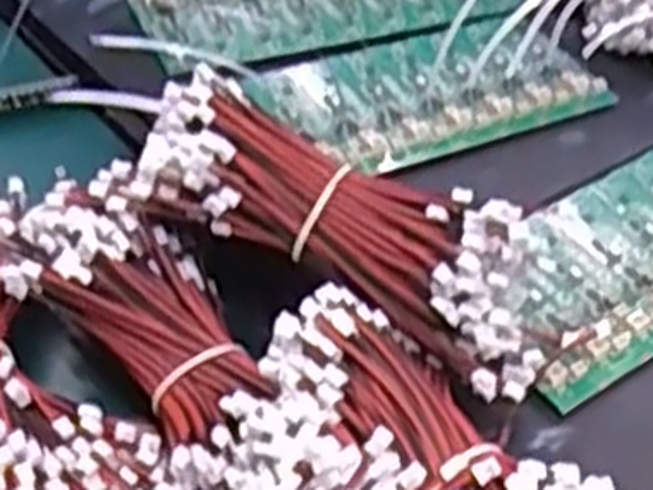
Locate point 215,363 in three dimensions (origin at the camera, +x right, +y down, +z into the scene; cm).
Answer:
(-3.9, 4.2, 42.7)

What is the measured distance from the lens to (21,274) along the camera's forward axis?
0.42 metres

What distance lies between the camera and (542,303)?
1.525 ft

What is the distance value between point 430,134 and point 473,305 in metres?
0.14

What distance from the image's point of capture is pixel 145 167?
0.43m

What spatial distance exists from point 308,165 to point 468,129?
117mm

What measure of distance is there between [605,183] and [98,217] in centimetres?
21.8

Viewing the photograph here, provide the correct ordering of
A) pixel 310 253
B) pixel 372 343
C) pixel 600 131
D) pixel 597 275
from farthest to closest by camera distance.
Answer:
1. pixel 600 131
2. pixel 597 275
3. pixel 310 253
4. pixel 372 343

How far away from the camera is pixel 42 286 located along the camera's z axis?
429 mm

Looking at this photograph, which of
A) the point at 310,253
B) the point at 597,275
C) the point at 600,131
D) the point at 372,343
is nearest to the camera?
the point at 372,343

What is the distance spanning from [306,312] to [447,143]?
0.15 m

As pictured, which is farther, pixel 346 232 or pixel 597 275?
pixel 597 275

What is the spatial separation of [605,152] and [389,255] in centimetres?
15.7

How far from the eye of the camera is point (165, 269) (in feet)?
1.45

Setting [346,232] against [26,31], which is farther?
[26,31]

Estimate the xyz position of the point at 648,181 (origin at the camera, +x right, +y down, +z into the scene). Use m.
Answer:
(0.142, -0.028, 0.517)

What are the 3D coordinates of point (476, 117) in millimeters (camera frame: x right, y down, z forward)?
(68, -57, 533)

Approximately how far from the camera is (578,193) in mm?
509

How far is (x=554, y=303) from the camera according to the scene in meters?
0.47

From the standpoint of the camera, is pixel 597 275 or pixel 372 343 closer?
pixel 372 343

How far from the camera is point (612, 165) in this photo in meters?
0.53

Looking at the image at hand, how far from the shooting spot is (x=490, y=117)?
534 mm

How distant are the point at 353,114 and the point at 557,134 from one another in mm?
93
